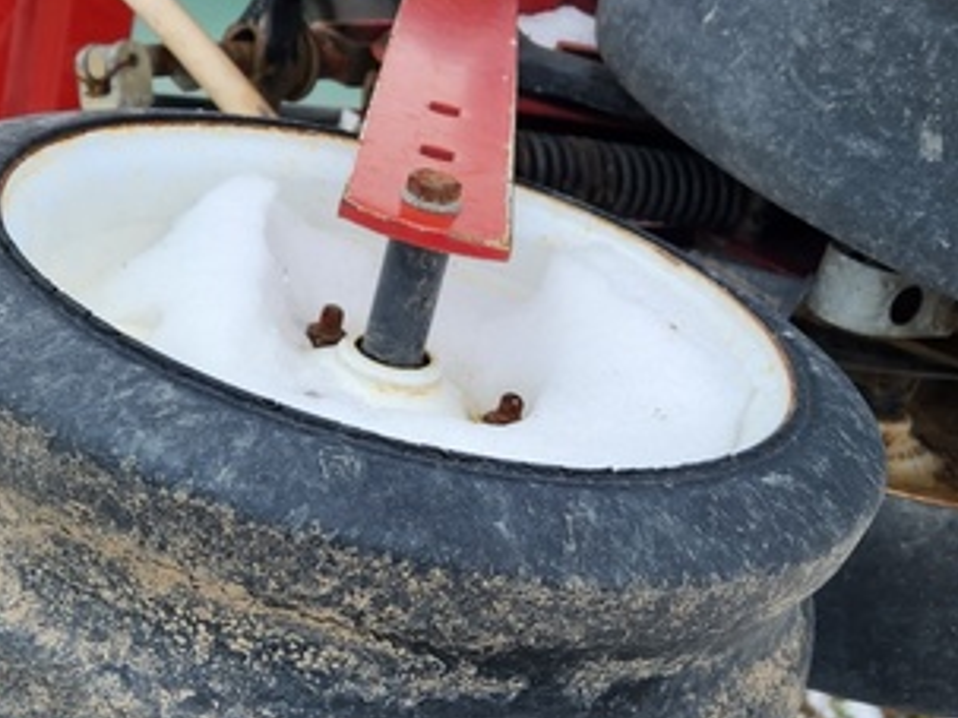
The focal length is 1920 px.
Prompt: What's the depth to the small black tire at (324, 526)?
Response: It's 49.0 cm away.

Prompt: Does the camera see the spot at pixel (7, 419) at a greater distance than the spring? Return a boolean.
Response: false

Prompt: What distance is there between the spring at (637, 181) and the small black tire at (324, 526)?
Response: Straight line: 43.7 cm.

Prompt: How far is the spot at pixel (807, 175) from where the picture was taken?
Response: I'd say 72.3 cm.

